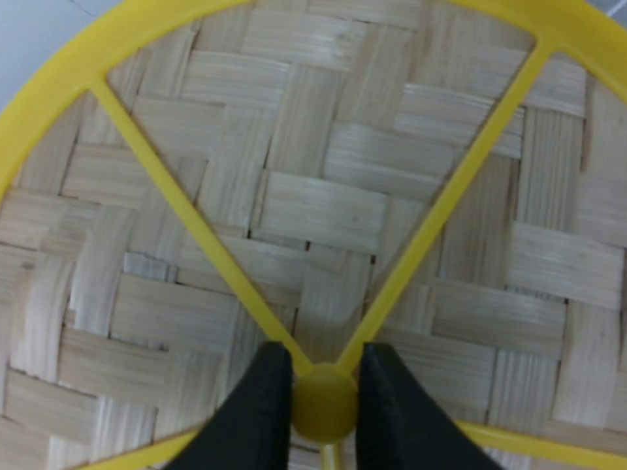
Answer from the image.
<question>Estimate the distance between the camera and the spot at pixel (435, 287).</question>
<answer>13.6 cm</answer>
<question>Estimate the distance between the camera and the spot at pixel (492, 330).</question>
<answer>13.3 cm</answer>
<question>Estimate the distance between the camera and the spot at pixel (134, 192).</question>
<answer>14.7 cm</answer>
